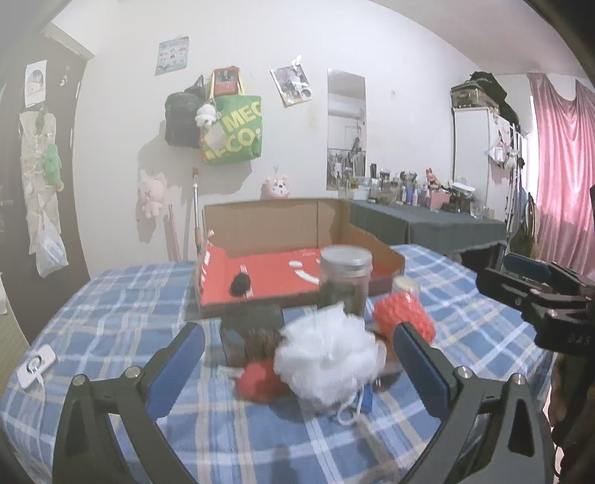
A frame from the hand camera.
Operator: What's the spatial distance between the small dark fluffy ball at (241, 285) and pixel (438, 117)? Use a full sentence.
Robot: A string stretched from the small dark fluffy ball at (241, 285) to pixel (438, 117) would measure 85.5in.
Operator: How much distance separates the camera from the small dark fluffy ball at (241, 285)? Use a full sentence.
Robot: The scene depth at the small dark fluffy ball at (241, 285) is 14.9in.
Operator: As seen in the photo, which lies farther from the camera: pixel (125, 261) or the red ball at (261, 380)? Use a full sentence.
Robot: Seen from the camera, of pixel (125, 261) and the red ball at (261, 380) the further one is pixel (125, 261).
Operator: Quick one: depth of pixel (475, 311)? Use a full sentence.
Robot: Pixel (475, 311) sits 12.3in from the camera.
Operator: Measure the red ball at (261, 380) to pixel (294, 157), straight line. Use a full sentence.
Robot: A straight line from the red ball at (261, 380) to pixel (294, 157) would be 52.6in long.
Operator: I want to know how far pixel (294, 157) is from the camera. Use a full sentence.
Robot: The scene depth at pixel (294, 157) is 51.7in.
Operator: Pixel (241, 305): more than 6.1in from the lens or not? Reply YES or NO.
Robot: YES
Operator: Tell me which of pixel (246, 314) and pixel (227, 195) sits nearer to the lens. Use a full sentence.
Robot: Between pixel (246, 314) and pixel (227, 195), the one that comes first in depth is pixel (246, 314).
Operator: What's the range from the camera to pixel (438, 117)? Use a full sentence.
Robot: From where the picture was taken, pixel (438, 117) is about 57.9in away.
